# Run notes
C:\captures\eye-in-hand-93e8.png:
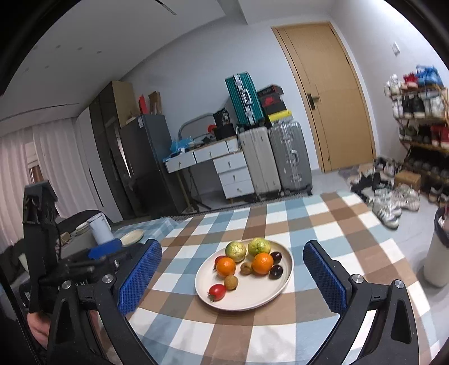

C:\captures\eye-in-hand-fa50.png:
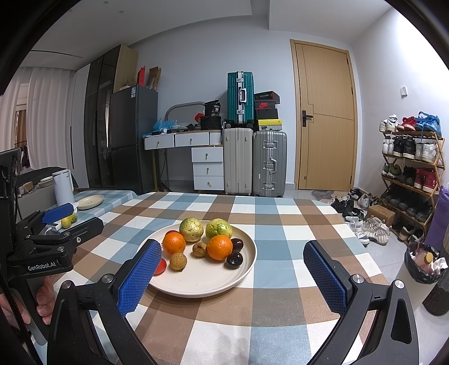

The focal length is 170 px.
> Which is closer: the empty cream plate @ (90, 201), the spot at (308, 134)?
The empty cream plate @ (90, 201)
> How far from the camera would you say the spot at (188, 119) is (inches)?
84.0 inches
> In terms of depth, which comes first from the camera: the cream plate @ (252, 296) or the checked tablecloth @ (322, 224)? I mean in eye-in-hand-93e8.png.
The cream plate
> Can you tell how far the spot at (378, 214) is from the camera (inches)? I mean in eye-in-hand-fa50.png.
40.1 inches
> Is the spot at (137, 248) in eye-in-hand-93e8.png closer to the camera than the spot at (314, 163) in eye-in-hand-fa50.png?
Yes
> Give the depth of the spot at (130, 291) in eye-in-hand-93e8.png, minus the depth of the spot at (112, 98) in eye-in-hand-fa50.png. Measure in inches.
-63.0 inches
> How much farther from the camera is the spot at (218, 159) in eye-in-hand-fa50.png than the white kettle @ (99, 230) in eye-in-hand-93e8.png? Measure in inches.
35.3 inches
